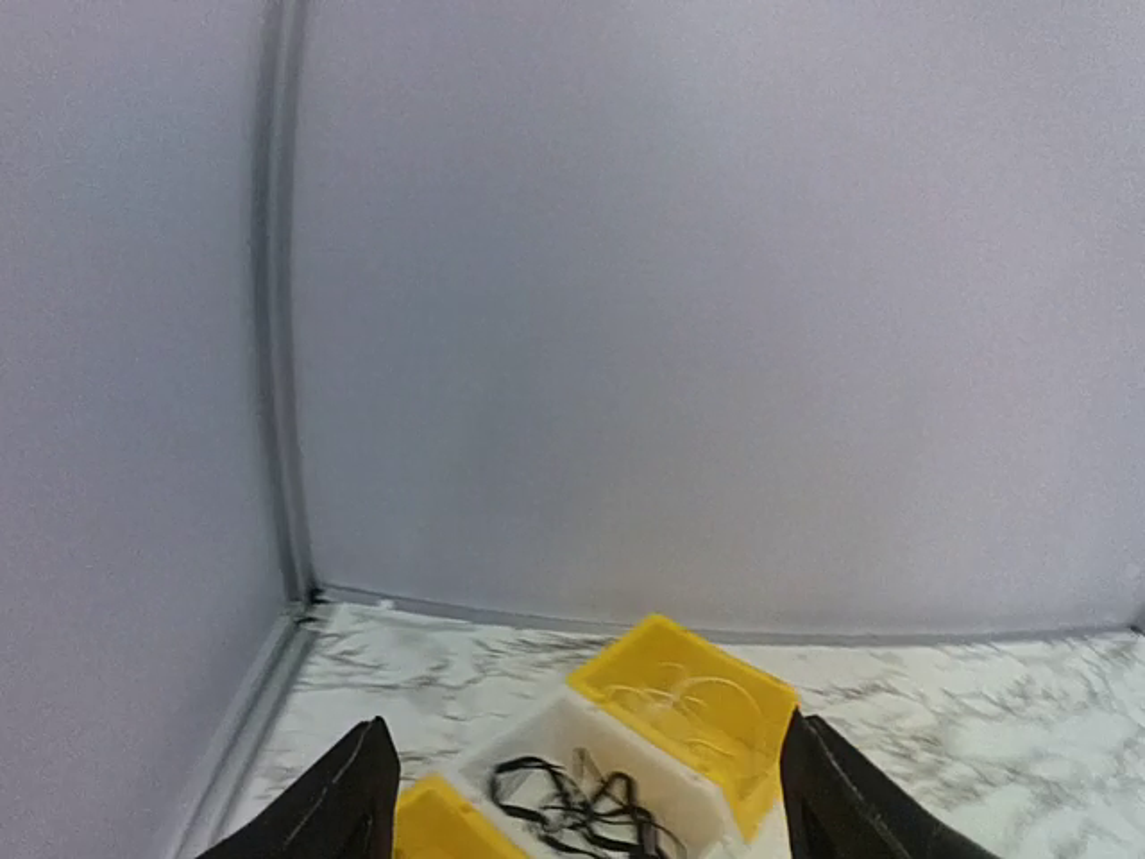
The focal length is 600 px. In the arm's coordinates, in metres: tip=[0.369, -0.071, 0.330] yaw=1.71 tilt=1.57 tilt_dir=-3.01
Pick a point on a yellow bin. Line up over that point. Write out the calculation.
Yellow bin: pixel (698, 702)
Going straight down, the gripper lands: below the image
Offset right in the image ~ 0.136 m
Offset up in the image ~ 0.280 m
Image right, in the arm's axes = (cos(yaw), sin(yaw)) = (cos(1.71), sin(1.71)) = (-0.139, 0.990)
Image up, in the arm's axes = (-sin(yaw), cos(yaw)) = (-0.990, -0.139)
Move = offset right * image right + offset up * image up = 0.136 * (-0.139, 0.990) + 0.280 * (-0.990, -0.139) = (-0.296, 0.096) m
New position = tip + move = (0.369, -0.071) + (-0.296, 0.096) = (0.073, 0.025) m
Distance to move = sqrt((-0.296)**2 + 0.096**2) = 0.311 m
Lined up before the move (within 0.02 m)? 0.311 >= 0.02, so no
